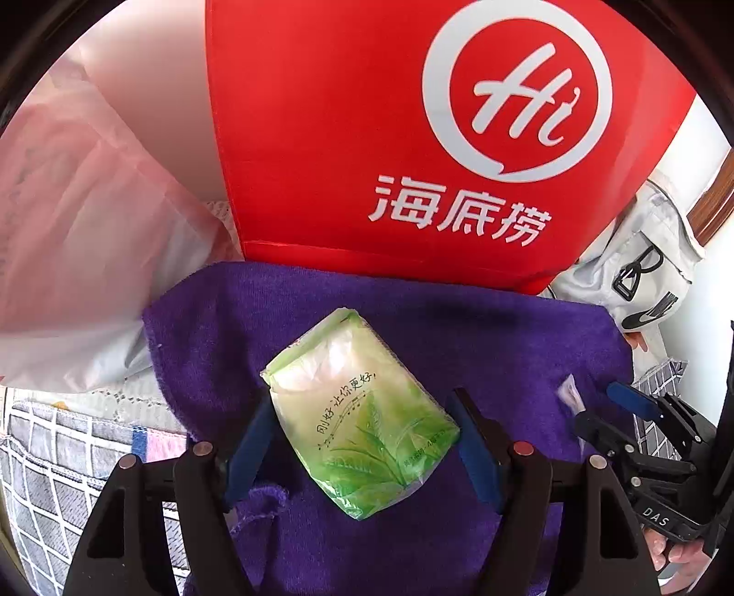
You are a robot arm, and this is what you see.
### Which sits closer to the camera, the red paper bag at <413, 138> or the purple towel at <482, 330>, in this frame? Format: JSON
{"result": "red paper bag"}

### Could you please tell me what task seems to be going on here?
A gripper seems to be picking up or placing a small wrapped packet on a cloth.

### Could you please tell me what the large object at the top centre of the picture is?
It is a red bag with a white circular "Hi" logo and Chinese characters on it.

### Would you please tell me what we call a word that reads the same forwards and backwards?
A word that reads the same forwards and backwards is called a palindrome.

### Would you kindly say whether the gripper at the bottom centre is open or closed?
Its jaws are apart, with a packet between them.

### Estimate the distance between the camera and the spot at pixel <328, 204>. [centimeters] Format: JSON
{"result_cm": 11.7}

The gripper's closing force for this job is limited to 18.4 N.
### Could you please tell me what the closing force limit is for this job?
The closing force is limited to 18.4 N.

